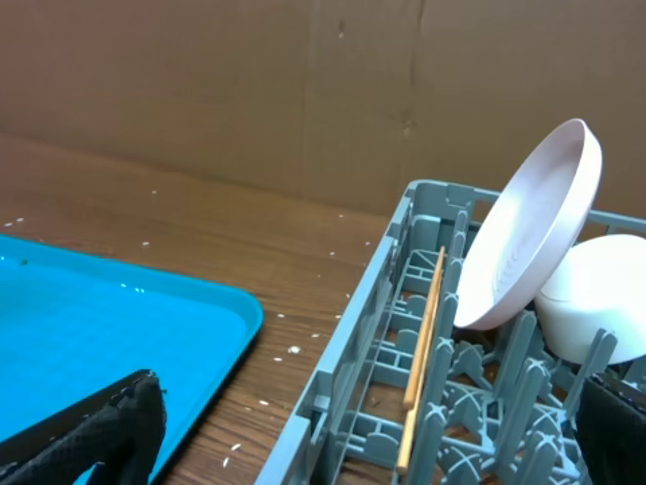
(1) side-to-side offset of the white bowl near (618, 290) from fingertips
Solution: 175 mm to the right.
(2) What is the lateral distance, with direction, from the gripper tips to the teal tray near (65, 318)?
Solution: 265 mm to the left.
(3) How far must the end effector move forward until its tips are level with the white bowl near (618, 290)?
Solution: 197 mm.
(4) What's the along-axis gap between the gripper tips and the teal tray near (65, 318)?
Solution: 238 mm.
